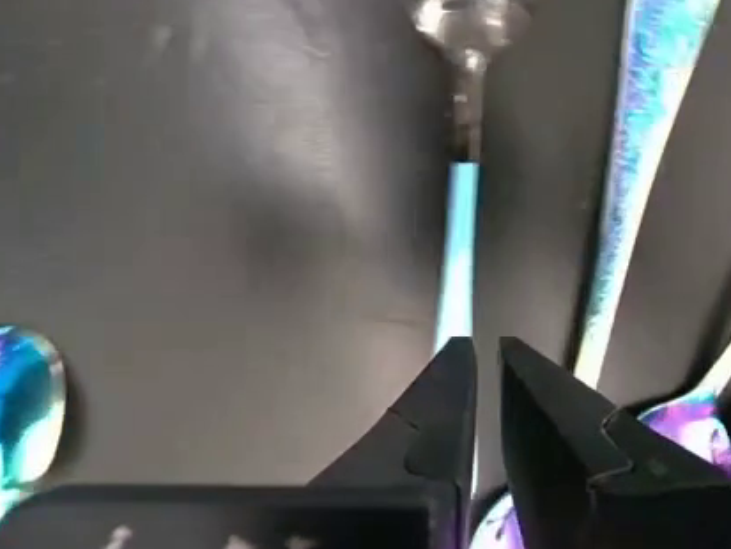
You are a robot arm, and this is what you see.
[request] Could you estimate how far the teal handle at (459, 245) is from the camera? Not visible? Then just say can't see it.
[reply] roughly 0.148m
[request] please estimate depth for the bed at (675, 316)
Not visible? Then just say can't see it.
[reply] can't see it
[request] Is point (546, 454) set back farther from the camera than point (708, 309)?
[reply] no
